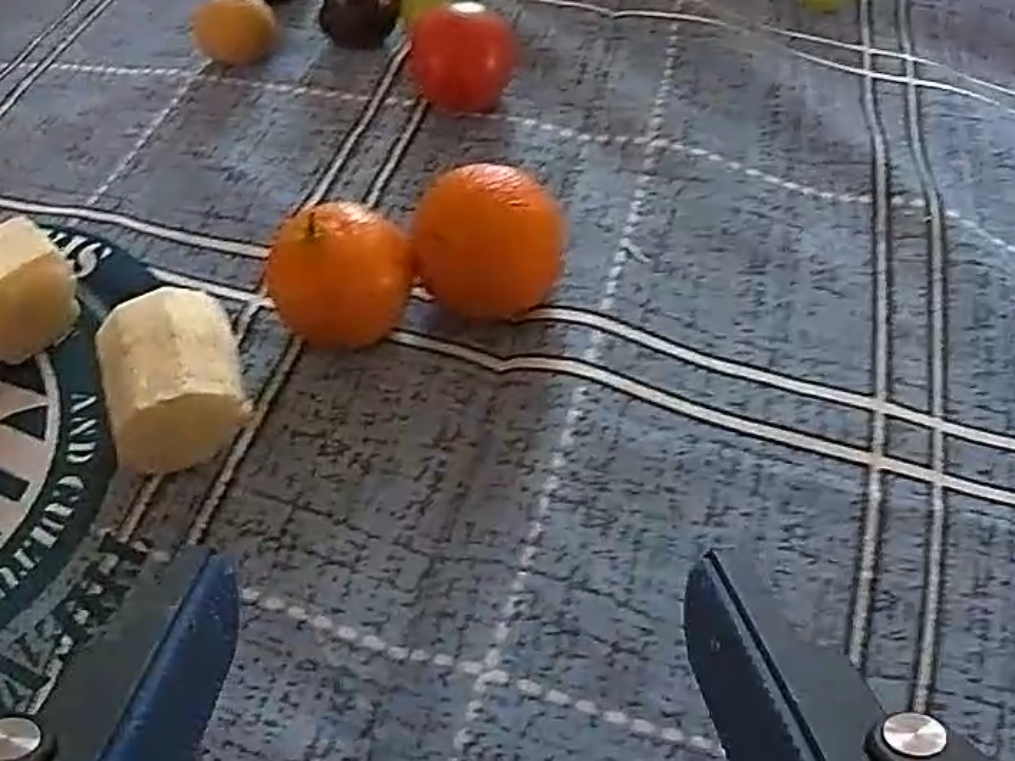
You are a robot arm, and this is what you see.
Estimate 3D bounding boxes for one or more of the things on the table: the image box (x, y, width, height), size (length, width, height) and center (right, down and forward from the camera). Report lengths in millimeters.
peeled banana piece: [95, 287, 156, 187]; [32, 30, 27]; [-73, 2, 186] mm

